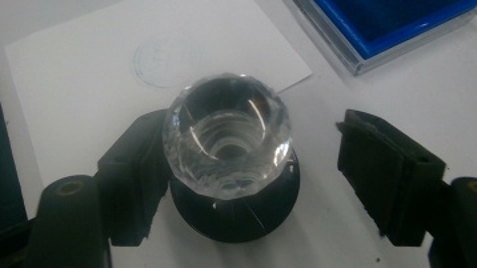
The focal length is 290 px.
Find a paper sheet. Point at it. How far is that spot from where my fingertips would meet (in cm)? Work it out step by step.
Where the fingertips would meet: at (256, 138), depth ≈ 11.2 cm
Paper sheet: at (104, 68), depth ≈ 16.3 cm
Ahead = object depth - fingertip depth = 16.3 - 11.2 = 5.1 cm
Right of the fingertips ≈ -8.2 cm
Down from the fingertips ≈ -3.6 cm
Total distance = √(ahead² + right² + down²) = √(5.1² + (-8.2)² + (-3.6)²) = 10.3 cm
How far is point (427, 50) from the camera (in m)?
0.170
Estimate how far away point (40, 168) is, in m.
0.140
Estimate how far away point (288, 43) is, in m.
0.171
